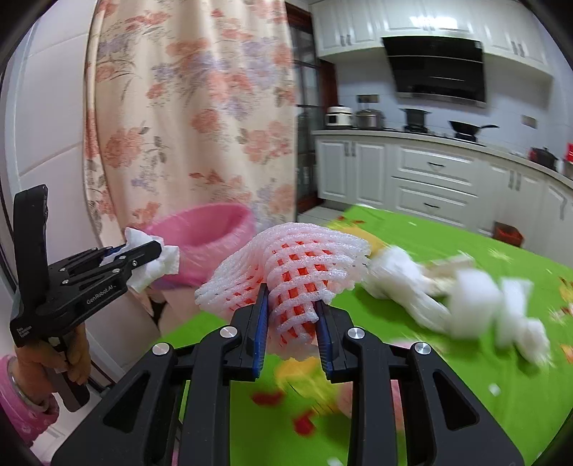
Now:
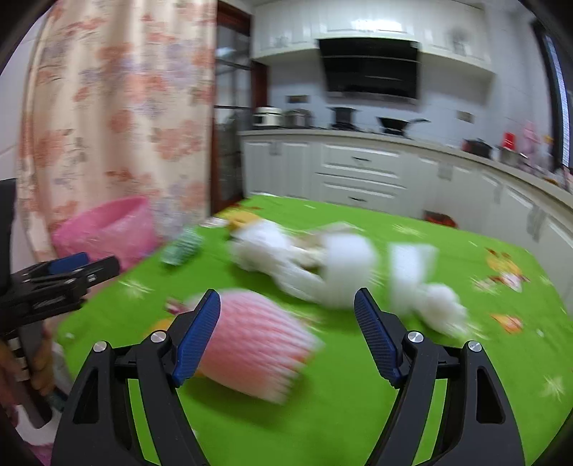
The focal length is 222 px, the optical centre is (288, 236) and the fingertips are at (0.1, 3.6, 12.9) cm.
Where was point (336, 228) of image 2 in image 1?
[459, 260]
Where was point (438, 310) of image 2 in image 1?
[531, 341]
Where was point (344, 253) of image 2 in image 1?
[475, 290]
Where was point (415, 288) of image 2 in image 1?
[518, 322]
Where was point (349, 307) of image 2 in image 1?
[473, 338]
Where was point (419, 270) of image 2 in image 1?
[522, 305]
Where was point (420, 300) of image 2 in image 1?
[521, 332]
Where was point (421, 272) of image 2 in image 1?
[523, 307]
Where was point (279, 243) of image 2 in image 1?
[415, 274]
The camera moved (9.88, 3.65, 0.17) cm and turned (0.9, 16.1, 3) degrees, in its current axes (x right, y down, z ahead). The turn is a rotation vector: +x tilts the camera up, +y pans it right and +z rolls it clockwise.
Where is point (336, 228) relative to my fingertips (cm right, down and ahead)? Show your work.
Same point in image 1: (459, 260)
Lens distortion: too large to triangulate
Depth ≈ 28.7 cm
Right of the camera ≈ 6.4 cm
Down from the camera ≈ -1.1 cm
From the fingertips = (right, down, depth) − fingertips = (6.4, -1.1, 28.7) − (0.1, 3.6, 12.9) = (6.3, -4.7, 15.8) cm
Between the fingers? no
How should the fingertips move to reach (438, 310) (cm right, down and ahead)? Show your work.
Same point in image 1: (531, 341)
Lens distortion: too large to triangulate
Depth ≈ 18.4 cm
Right of the camera ≈ 15.8 cm
Down from the camera ≈ 7.7 cm
From the fingertips = (right, down, depth) − fingertips = (15.8, 7.7, 18.4) − (0.1, 3.6, 12.9) = (15.7, 4.1, 5.5) cm
Between the fingers? no
